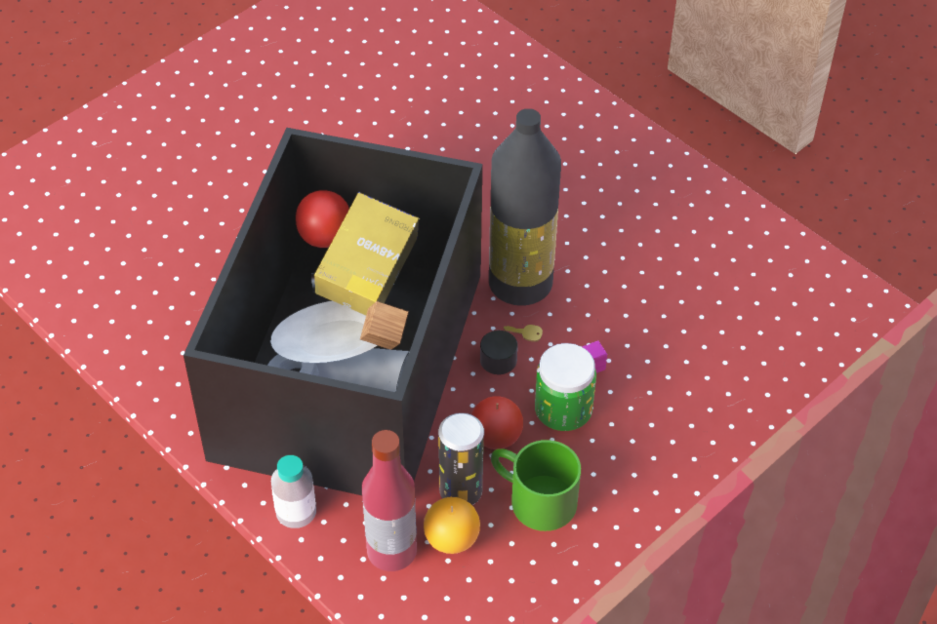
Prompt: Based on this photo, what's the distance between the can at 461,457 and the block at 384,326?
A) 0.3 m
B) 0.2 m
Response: B

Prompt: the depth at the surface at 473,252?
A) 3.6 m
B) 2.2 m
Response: B

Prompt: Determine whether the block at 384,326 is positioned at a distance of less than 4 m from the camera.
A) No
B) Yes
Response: B

